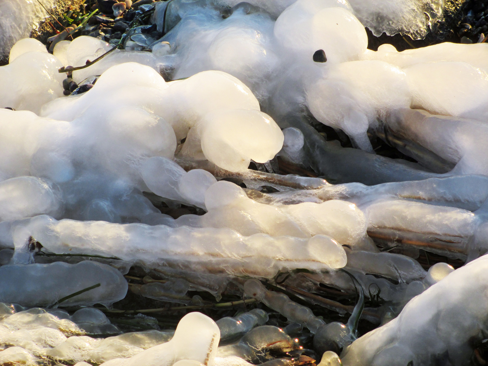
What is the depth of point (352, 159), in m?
7.20
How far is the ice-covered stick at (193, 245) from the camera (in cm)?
710.2
